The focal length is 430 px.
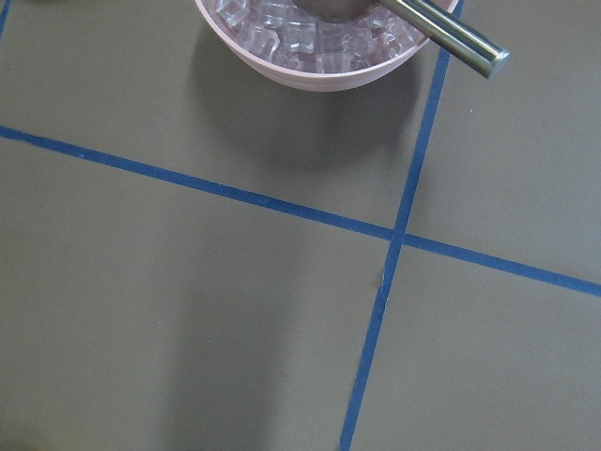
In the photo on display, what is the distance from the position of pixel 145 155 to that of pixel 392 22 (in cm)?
23.7

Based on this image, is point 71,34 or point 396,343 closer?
point 396,343

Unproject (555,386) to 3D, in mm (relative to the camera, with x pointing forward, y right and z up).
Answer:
(364, 213, -137)

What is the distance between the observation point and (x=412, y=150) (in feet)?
1.261

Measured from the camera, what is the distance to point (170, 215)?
38.3 cm

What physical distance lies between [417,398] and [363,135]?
230 mm

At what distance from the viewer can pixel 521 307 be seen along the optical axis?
0.370 m

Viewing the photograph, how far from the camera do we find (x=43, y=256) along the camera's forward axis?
0.381 meters

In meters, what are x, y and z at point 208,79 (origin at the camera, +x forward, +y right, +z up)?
(0.394, -0.085, 0.131)

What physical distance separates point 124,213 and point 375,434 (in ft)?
0.940

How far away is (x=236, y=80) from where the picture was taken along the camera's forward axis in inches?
15.48

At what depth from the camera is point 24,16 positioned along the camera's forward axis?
0.402 meters

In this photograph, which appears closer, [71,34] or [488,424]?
[488,424]

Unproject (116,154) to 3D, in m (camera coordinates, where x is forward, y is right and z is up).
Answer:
(0.389, -0.165, 0.062)

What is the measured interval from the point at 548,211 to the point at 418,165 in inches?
4.70

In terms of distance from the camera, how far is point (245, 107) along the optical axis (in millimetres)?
391

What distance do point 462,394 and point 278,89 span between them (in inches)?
12.13

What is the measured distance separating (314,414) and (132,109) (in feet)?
1.022

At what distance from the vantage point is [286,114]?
0.389 metres

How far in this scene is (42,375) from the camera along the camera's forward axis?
1.219 feet
